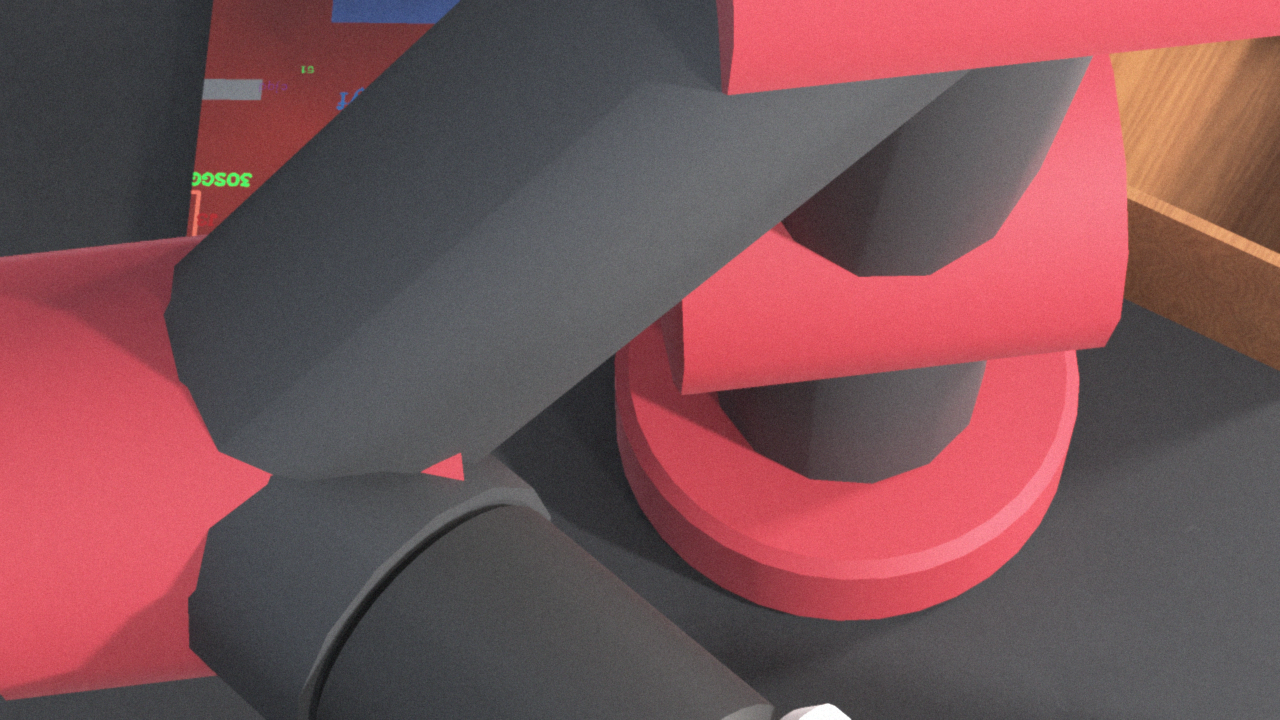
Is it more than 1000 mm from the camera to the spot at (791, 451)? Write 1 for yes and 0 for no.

0

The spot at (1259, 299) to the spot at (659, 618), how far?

301 mm

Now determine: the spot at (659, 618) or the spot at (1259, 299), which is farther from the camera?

the spot at (1259, 299)

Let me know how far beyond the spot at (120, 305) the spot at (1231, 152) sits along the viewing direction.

276 mm

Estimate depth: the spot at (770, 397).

808 mm

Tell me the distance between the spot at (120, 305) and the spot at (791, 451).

239 mm

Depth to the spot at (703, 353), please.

735 mm

